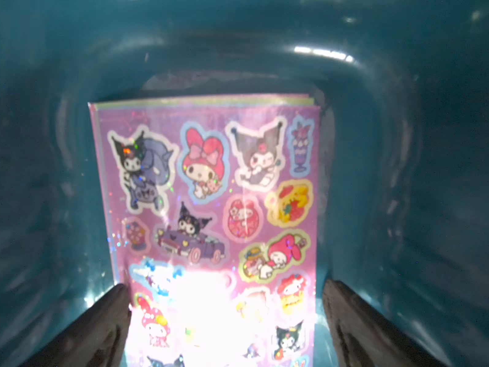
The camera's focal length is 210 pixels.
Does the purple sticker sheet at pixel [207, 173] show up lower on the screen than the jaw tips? no
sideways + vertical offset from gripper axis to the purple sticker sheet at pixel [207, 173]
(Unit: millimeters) 8 millimeters to the left, 54 millimeters up
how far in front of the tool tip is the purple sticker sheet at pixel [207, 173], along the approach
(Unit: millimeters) 7 millimeters
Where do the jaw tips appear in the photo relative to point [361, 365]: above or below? above
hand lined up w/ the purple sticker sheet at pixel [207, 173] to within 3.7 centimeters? no
